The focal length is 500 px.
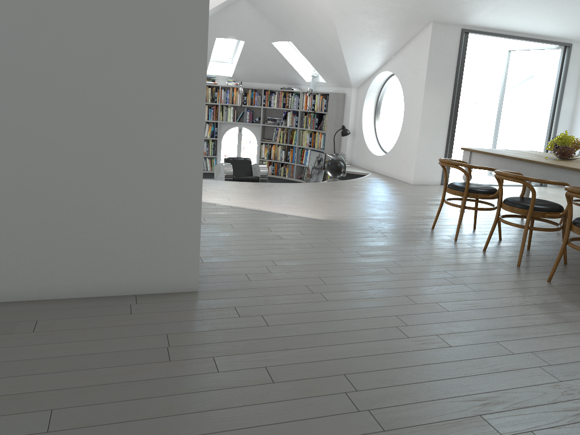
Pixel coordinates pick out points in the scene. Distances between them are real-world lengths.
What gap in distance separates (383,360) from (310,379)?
416 mm

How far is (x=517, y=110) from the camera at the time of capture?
89.4ft

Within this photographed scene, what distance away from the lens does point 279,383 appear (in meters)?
2.13

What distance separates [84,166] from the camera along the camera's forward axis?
2.69 metres

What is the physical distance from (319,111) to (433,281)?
711cm

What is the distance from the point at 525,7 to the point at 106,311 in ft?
23.4

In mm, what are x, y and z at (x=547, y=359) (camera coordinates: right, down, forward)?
(1291, 787, 2517)

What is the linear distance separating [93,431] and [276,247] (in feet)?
7.95

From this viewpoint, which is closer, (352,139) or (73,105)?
(73,105)

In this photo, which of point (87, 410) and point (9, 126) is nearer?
point (87, 410)

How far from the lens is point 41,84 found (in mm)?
2542

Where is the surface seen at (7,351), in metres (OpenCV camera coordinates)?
(-1.25, 0.66, 2.22)

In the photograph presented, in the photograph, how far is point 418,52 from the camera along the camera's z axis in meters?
7.77

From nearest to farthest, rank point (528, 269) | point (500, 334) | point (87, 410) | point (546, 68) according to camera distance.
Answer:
point (87, 410)
point (500, 334)
point (528, 269)
point (546, 68)

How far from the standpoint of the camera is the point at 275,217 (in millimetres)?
5055

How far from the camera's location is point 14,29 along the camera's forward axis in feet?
8.06

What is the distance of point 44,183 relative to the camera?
265cm

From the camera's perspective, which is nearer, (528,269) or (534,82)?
(528,269)

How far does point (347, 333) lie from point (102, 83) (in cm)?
184

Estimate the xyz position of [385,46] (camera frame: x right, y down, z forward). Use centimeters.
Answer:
(154, -251, 811)

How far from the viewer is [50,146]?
2.62 metres

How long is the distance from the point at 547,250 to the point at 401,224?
135 cm

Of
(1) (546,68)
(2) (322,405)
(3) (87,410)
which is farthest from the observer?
(1) (546,68)
